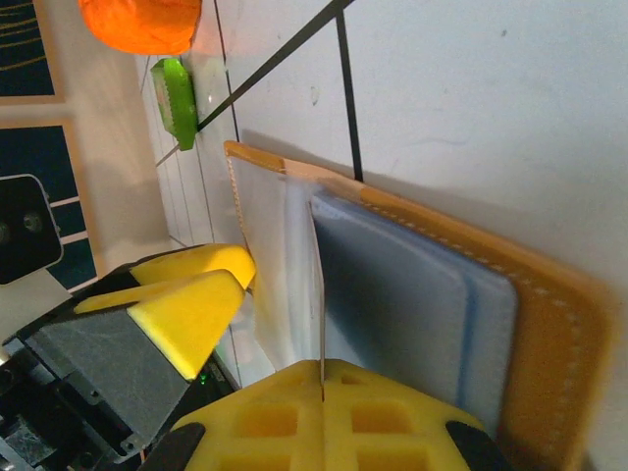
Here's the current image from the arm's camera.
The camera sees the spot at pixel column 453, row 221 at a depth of 2.9 in.
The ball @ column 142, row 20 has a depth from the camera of 7.2 in.
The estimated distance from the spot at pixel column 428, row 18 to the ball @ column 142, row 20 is 6.6 in.
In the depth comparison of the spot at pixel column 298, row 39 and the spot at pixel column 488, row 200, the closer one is the spot at pixel column 488, row 200.
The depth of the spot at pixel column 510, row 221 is 2.5 in.
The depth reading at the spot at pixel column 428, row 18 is 2.8 in.
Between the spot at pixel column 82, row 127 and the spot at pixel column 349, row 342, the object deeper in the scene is the spot at pixel column 82, row 127.
